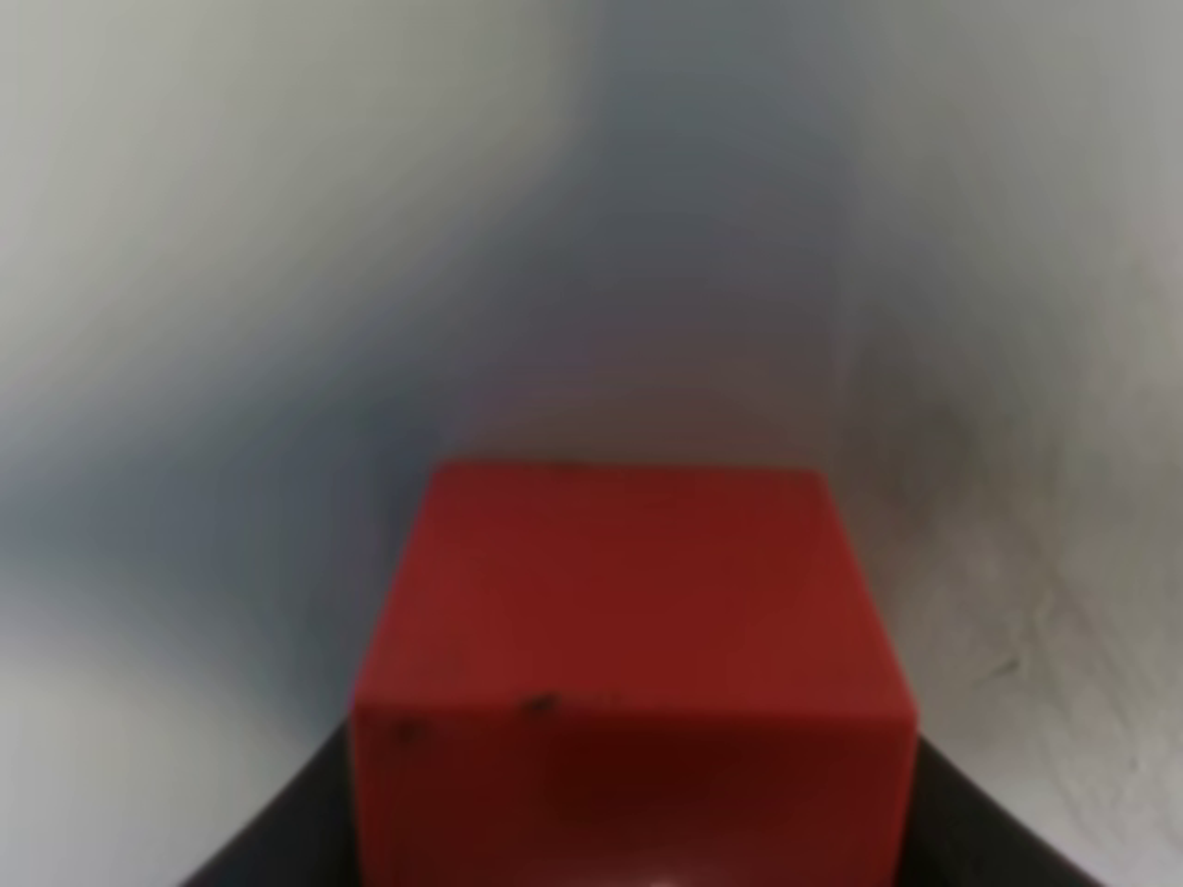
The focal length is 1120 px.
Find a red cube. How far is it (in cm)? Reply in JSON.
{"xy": [629, 631], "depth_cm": 9.2}
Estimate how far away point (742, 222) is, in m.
0.12
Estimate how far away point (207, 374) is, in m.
0.12
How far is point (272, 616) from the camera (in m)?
0.14
